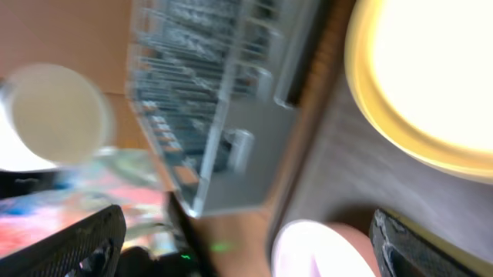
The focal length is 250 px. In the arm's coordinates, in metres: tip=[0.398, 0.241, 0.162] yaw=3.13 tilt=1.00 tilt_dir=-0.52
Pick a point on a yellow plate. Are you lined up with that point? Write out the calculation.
Yellow plate: at (463, 161)
Spot straight below the gripper: (417, 182)
Error right in the image ≈ 0.030 m
Error up in the image ≈ 0.019 m
Image right, in the arm's axes = (cos(yaw), sin(yaw)) = (cos(3.13), sin(3.13)) = (-1.000, 0.012)
Image up, in the arm's axes = (-sin(yaw), cos(yaw)) = (-0.012, -1.000)
Move = error right × image right + error up × image up = 0.030 × (-1.000, 0.012) + 0.019 × (-0.012, -1.000) = (-0.030, -0.019) m
Goal = tip + move = (0.398, 0.241) + (-0.030, -0.019) = (0.368, 0.222) m
Length of the move = √((-0.030)² + (-0.019)²) = 0.036 m
Lined up (within 0.02 m)? 0.036 ≥ 0.02, so no
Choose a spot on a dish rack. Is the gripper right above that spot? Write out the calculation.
Dish rack: at (211, 71)
Spot straight below the gripper: (417, 182)
Error right in the image ≈ -0.315 m
Error up in the image ≈ 0.148 m
Image right, in the arm's axes = (cos(yaw), sin(yaw)) = (cos(3.13), sin(3.13)) = (-1.000, 0.012)
Image up, in the arm's axes = (-sin(yaw), cos(yaw)) = (-0.012, -1.000)
Move = error right × image right + error up × image up = -0.315 × (-1.000, 0.012) + 0.148 × (-0.012, -1.000) = (0.313, -0.152) m
Goal = tip + move = (0.398, 0.241) + (0.313, -0.152) = (0.711, 0.089) m
Length of the move = √(0.313² + (-0.152)²) = 0.348 m
Lined up (within 0.02 m)? 0.348 ≥ 0.02, so no
